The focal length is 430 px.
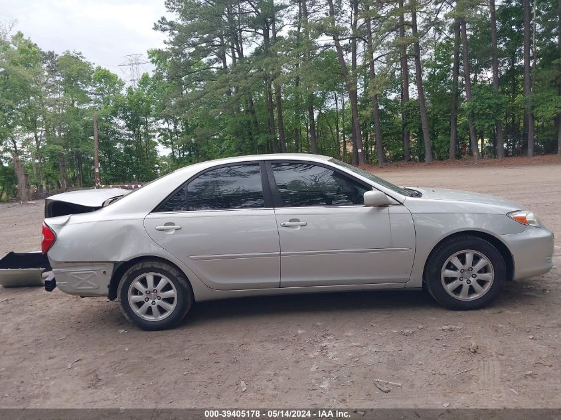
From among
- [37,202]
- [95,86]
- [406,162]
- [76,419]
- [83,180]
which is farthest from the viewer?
[83,180]

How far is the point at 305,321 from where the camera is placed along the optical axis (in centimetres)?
420

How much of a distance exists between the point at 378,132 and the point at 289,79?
1027 centimetres

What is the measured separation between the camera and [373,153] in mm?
45719

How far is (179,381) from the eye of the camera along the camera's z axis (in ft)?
10.6

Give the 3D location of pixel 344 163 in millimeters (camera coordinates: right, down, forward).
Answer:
(712, -519, 4840)

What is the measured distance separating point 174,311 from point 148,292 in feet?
1.02

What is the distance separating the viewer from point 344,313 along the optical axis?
433cm

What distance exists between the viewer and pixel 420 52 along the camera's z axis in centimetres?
3459

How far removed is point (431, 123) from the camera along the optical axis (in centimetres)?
4184

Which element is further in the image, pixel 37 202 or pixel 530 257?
pixel 37 202

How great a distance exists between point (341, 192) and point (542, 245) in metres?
2.00

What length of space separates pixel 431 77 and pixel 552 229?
116 ft

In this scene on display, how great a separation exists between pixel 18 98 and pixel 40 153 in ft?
29.6

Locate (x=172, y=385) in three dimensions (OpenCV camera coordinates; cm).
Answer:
(-79, 129, 318)

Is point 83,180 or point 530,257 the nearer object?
point 530,257

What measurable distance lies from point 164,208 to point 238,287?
1.06m

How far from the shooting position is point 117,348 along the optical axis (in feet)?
12.8

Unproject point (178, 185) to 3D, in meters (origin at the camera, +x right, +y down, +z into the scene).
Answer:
(-1.02, -0.25, 4.33)

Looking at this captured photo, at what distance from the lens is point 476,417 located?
103 inches

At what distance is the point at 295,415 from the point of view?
9.01 feet

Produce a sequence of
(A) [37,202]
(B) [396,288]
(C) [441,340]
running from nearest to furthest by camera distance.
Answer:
1. (C) [441,340]
2. (B) [396,288]
3. (A) [37,202]

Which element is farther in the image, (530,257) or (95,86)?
(95,86)
